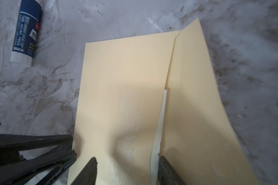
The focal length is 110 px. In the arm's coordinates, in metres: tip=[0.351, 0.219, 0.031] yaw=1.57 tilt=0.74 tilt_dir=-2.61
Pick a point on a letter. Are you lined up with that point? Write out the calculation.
Letter: pixel (156, 148)
Where the gripper would land if it went straight down: (132, 157)
Offset right in the image ≈ 0.023 m
Offset up in the image ≈ 0.010 m
Image right, in the arm's axes = (cos(yaw), sin(yaw)) = (cos(1.57), sin(1.57)) = (0.001, 1.000)
Image up, in the arm's axes = (-sin(yaw), cos(yaw)) = (-1.000, 0.001)
Move = offset right × image right + offset up × image up = 0.023 × (0.001, 1.000) + 0.010 × (-1.000, 0.001) = (-0.010, 0.023) m
Target = tip + move = (0.351, 0.219) + (-0.010, 0.023) = (0.341, 0.242) m
Length of the move = √((-0.010)² + 0.023²) = 0.025 m
Lined up (within 0.02 m)? 0.025 ≥ 0.02, so no
